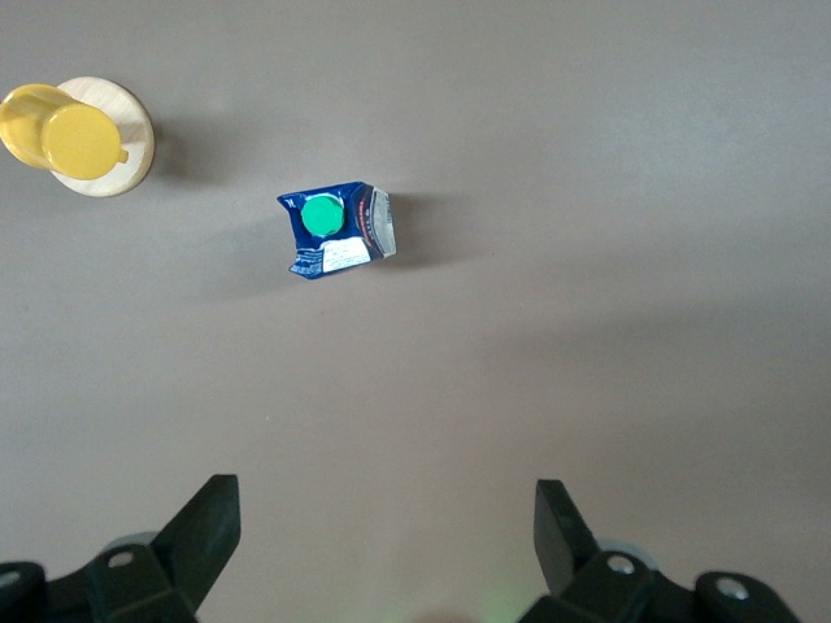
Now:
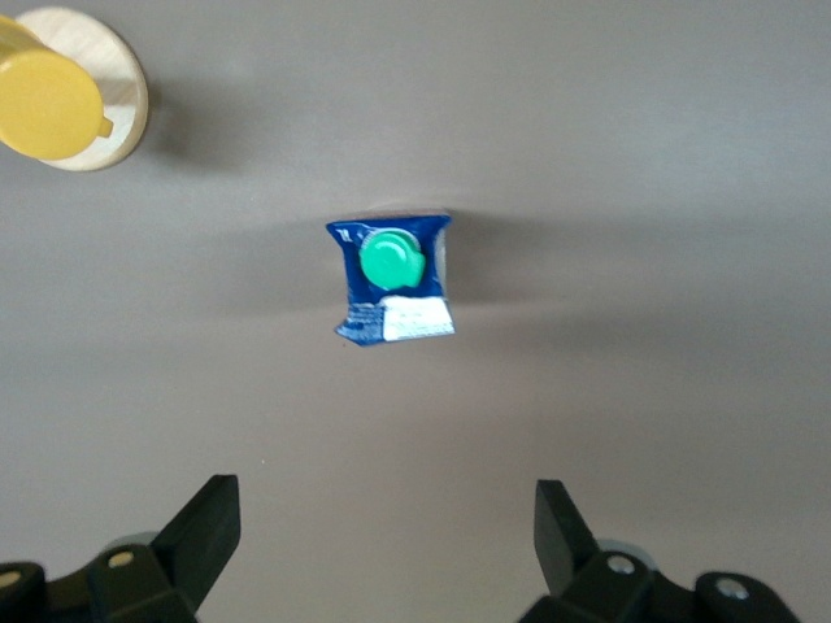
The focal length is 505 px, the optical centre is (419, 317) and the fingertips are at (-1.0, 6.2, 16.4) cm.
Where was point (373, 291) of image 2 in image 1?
[313, 239]
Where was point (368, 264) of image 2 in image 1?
[307, 220]
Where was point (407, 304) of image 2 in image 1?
[337, 245]
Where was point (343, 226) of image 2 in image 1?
[289, 197]
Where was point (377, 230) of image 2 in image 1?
[311, 196]
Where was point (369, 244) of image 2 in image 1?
[307, 207]
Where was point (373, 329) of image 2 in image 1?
[316, 266]
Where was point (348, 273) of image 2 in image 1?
[294, 228]
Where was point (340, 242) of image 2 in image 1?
[288, 208]
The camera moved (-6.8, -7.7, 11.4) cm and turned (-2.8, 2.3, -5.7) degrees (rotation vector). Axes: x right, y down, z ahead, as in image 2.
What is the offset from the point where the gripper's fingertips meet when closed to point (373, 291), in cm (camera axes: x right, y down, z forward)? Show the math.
Match in image 1: (313, 239)
Lens distortion: small
Corrected for the turn = (313, 239) rotated by (2.8, -2.3, 5.7) degrees = (300, 201)
Parallax in y = 201 - 291 = -90 px
Pixels from centre = 201 - 317 = -116 px
Depth = (focal length · move down - pixels from centre · move ahead) / parallax = (505 · (-7.7) - (-116) · 11.4) / (-90) = (-3888.5 - (-1322.4)) / (-90) = -2566.1 / (-90) = 28.5 cm
Right of the camera = (x - centre x) · depth / focal length = (373 - 419) · 28.5 / 505 = -2.6 cm
Down from the camera = (y - centre y) · depth / focal length = (291 - 317) · 28.5 / 505 = -1.5 cm
From the fingertips = (right, down, depth) - fingertips = (-2.6, -1.5, 28.5) - (-1.0, 6.2, 16.4) = (-1.6, -7.7, 12.1) cm
Between the fingers? no
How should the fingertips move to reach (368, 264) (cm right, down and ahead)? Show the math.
Match in image 1: (307, 220)
Lens distortion: small
Corrected for the turn = (307, 220) rotated by (2.8, -2.3, 5.7) degrees = (296, 181)
Parallax in y = 181 - 264 = -83 px
Pixels from centre = 181 - 317 = -136 px
Depth = (focal length · move down - pixels from centre · move ahead) / parallax = (505 · (-7.7) - (-136) · 11.4) / (-83) = (-3888.5 - (-1550.4)) / (-83) = -2338.1 / (-83) = 28.2 cm
Right of the camera = (x - centre x) · depth / focal length = (368 - 419) · 28.2 / 505 = -2.8 cm
Down from the camera = (y - centre y) · depth / focal length = (264 - 317) · 28.2 / 505 = -3.0 cm
From the fingertips = (right, down, depth) - fingertips = (-2.8, -3.0, 28.2) - (-1.0, 6.2, 16.4) = (-1.8, -9.2, 11.8) cm
Between the fingers? no
